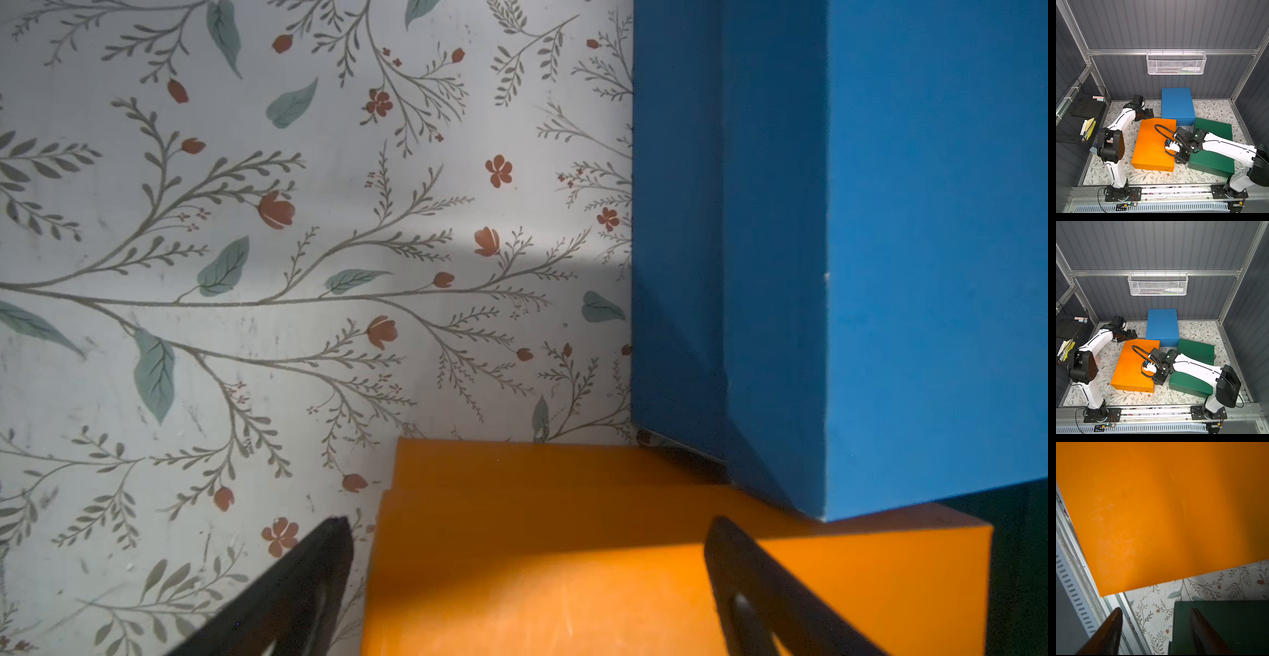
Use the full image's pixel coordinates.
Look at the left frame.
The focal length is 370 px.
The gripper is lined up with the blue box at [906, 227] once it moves 14.4 centimetres to the right and 5.7 centimetres up.
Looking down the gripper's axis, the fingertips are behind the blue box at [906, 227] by 7.6 centimetres.
